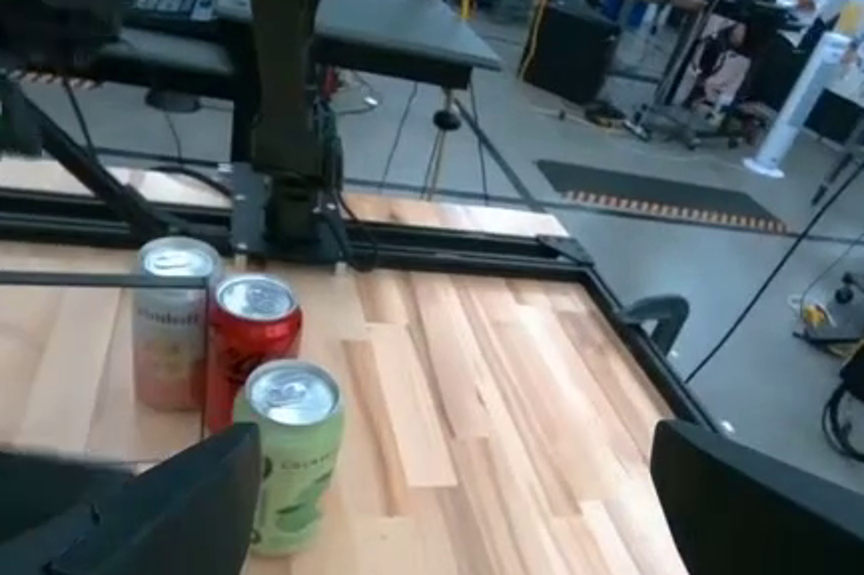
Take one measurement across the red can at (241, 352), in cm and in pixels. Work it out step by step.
Actual size ≈ 5.7 cm
Edges: (211, 351), (296, 354)
Size in the image = √((296 − 211)² + (354 − 351)²) = 85 px
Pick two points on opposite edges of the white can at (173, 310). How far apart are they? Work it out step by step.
Actual size ≈ 13.2 cm
Edges: (163, 410), (182, 237)
Size in the image = √((182 − 163)² + (410 − 237)²) = 174 px
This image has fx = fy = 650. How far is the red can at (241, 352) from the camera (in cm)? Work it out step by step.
Distance from the camera = focal length × actual size / size in the image = 650 × 5.7 / 85 = 43.6 cm
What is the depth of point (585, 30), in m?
4.55
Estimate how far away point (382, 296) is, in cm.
68.8
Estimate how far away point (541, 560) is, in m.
0.47
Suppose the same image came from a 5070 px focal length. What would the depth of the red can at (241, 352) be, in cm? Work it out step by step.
Distance from the camera = focal length × actual size / size in the image = 5070 × 5.7 / 85 = 340.0 cm
